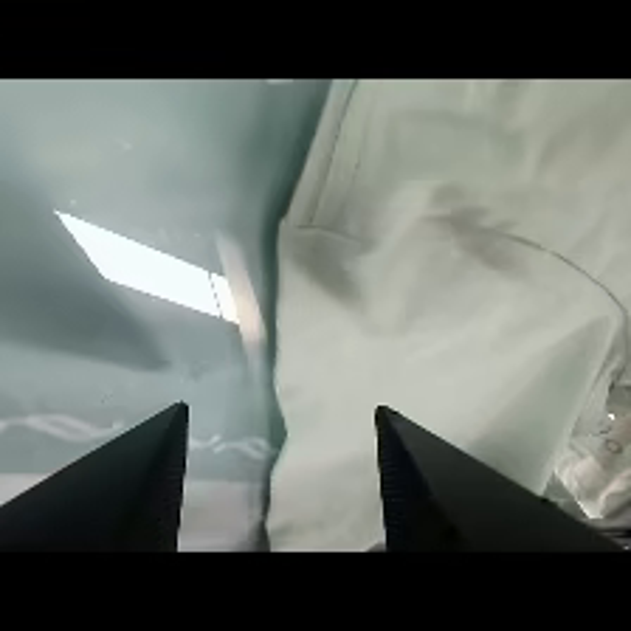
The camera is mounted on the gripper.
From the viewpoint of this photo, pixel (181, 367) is 173 millimeters away.
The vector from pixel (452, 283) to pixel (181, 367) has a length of 83 millimeters.
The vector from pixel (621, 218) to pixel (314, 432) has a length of 121 millimeters.
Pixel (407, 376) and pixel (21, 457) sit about 123 millimeters from each other.
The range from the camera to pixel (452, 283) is 199 millimeters.
